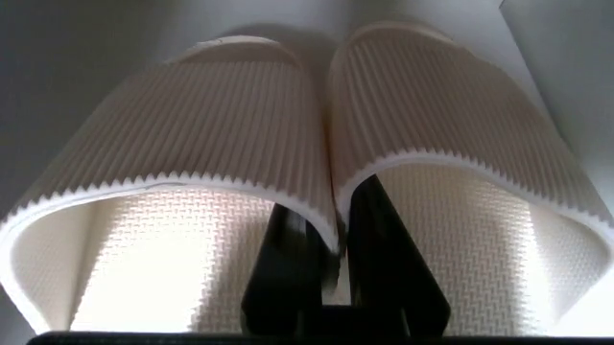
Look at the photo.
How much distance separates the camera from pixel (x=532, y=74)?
Approx. 302 mm
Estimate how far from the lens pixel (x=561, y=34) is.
Approx. 272 mm
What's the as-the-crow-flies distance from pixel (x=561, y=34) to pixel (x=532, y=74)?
Approx. 40 mm
